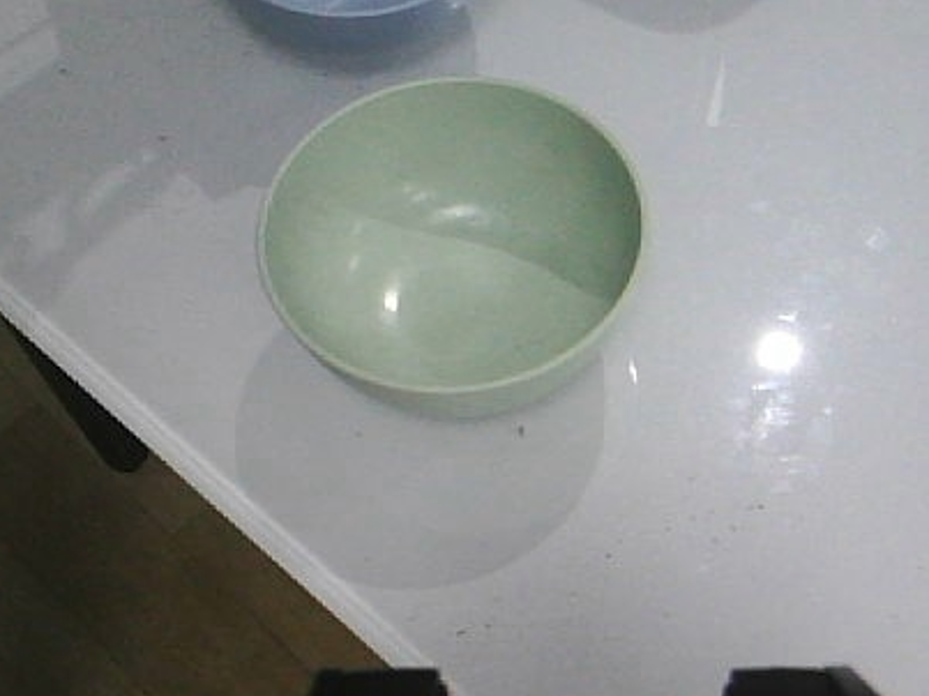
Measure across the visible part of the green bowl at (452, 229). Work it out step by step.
Physical span: about 12.6 cm
Edge pixels: (300, 144), (602, 330)
Span in the image = sqrt((602 - 300)^2 + (330 - 144)^2) = 355 px
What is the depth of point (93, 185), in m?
0.47
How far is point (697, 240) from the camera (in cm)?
45.8
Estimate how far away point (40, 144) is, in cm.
48.1
